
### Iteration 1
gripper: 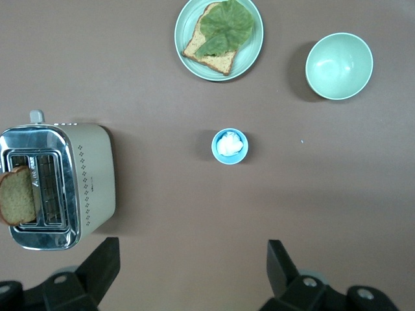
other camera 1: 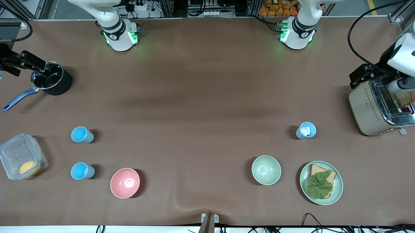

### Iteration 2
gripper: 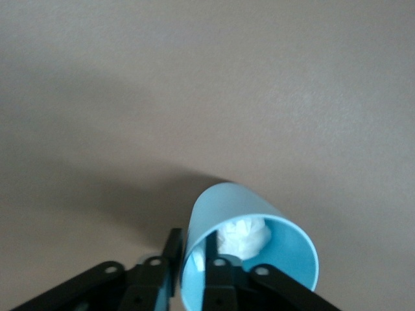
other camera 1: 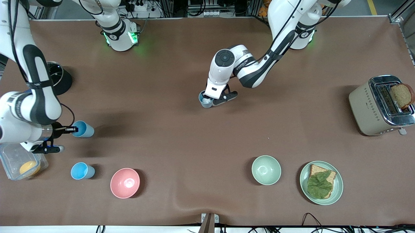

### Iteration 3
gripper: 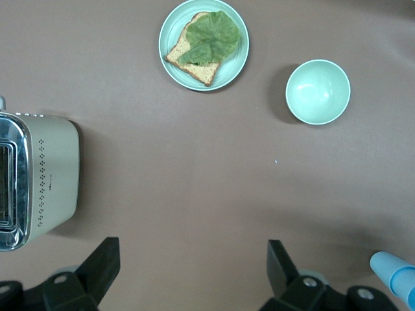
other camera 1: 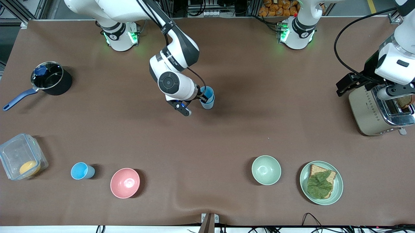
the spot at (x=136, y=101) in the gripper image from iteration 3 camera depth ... 23.3 in.
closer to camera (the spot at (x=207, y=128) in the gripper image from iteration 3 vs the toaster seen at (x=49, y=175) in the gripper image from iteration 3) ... The toaster seen at (x=49, y=175) in the gripper image from iteration 3.
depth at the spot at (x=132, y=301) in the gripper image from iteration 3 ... 25.4 in.
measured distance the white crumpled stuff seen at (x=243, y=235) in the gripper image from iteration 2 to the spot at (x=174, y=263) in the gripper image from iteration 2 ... 2.7 in.
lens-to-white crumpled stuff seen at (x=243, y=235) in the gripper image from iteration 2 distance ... 7.2 in.
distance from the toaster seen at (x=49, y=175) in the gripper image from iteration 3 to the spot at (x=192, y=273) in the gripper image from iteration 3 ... 15.9 in.
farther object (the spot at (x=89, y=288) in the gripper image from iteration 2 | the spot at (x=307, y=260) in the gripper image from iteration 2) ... The spot at (x=307, y=260) in the gripper image from iteration 2.
